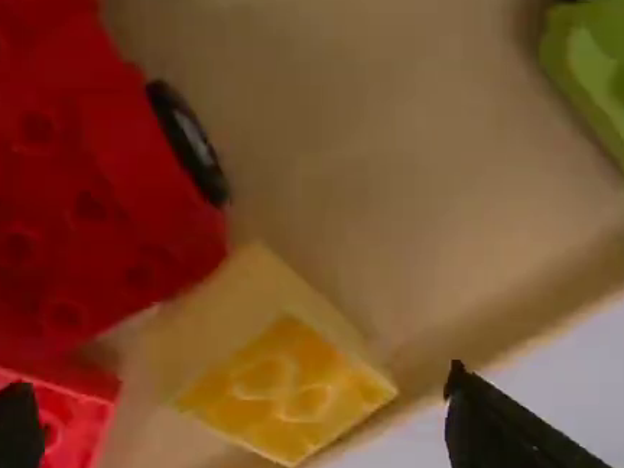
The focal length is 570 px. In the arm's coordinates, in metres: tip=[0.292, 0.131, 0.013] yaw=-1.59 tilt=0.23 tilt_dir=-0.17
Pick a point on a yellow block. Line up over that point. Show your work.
Yellow block: at (272, 380)
Spot straight below the gripper: (242, 367)
Error right in the picture: about 0.006 m
Error up in the picture: about -0.006 m
Picture right, in the arm's axes = (cos(yaw), sin(yaw)) = (cos(-1.59), sin(-1.59)) = (-0.019, -1.000)
Picture up, in the arm's axes = (-sin(yaw), cos(yaw)) = (1.000, -0.019)
Move = error right * picture right + error up * picture up = 0.006 * (-0.019, -1.000) + (-0.006) * (1.000, -0.019) = (-0.006, -0.006) m
Target = tip + move = (0.292, 0.131) + (-0.006, -0.006) = (0.286, 0.125) m
Distance to move = sqrt((-0.006)^2 + (-0.006)^2) = 0.008 m
Lined up to begin with (within 0.02 m)? 0.008 < 0.02, so yes
